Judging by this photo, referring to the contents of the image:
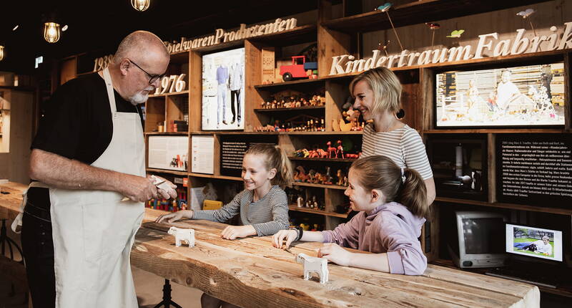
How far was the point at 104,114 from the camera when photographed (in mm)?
1620

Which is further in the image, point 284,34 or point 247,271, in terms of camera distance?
point 284,34

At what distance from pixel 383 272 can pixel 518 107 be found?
2.19m

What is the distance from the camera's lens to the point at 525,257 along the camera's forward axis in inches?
120

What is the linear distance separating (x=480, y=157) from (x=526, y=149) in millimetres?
415

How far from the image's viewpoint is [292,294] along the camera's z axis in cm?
123

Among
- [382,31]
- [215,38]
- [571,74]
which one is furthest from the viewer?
[215,38]

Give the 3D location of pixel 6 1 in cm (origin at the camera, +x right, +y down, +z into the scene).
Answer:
(-405, -220, 616)

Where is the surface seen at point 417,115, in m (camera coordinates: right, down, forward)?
(1.10, -0.32, 3.56)

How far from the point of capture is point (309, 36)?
431 cm

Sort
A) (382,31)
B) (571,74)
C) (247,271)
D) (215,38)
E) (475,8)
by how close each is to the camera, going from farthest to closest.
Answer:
(215,38)
(382,31)
(475,8)
(571,74)
(247,271)

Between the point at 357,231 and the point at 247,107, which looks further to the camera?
the point at 247,107

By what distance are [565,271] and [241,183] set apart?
130 inches

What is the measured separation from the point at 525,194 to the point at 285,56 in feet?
9.28

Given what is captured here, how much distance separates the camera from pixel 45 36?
4.50 m

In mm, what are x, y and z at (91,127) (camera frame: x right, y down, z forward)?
(-729, -100, 1591)

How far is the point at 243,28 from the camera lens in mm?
4664

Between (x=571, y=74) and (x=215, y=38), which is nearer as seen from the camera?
(x=571, y=74)

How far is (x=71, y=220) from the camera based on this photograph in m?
1.58

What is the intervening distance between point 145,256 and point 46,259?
14.2 inches

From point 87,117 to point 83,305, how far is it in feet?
2.28

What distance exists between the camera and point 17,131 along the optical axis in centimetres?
901

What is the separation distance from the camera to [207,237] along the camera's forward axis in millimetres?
2023
